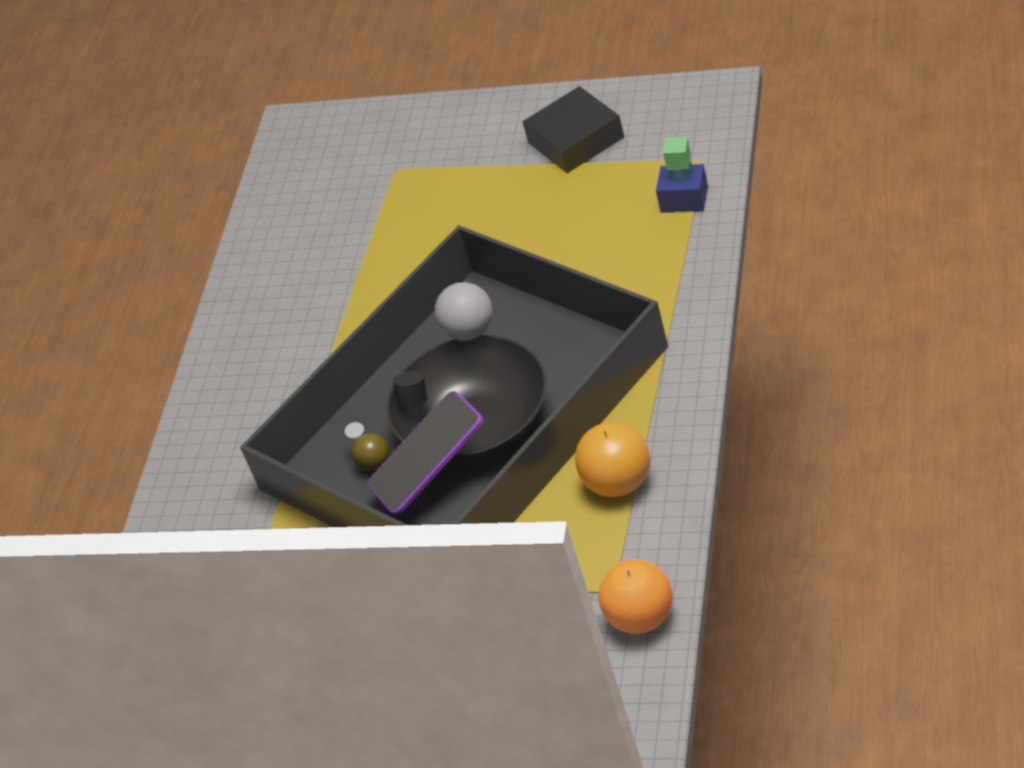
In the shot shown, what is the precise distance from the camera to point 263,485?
249.8 cm

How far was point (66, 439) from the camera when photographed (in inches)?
145.72

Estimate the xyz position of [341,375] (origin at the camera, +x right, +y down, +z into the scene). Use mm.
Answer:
(-199, -10, 2555)

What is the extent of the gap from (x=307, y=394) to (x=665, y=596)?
20.86 inches

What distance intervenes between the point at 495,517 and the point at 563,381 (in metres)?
0.230

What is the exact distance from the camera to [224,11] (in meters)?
4.472

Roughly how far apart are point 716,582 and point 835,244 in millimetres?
713

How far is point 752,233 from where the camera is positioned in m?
3.678

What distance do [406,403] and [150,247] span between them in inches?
64.41

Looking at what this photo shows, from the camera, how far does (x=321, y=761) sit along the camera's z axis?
6.340ft

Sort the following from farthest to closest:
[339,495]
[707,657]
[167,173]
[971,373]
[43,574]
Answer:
[167,173]
[971,373]
[707,657]
[339,495]
[43,574]

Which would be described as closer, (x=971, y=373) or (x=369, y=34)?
(x=971, y=373)

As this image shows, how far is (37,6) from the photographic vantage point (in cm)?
463.8

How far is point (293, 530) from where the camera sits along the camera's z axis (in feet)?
5.639

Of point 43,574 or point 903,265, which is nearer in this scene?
point 43,574

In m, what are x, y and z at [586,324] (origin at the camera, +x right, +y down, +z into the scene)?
(0.088, -0.070, 2.580)

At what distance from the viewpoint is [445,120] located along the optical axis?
9.554 ft
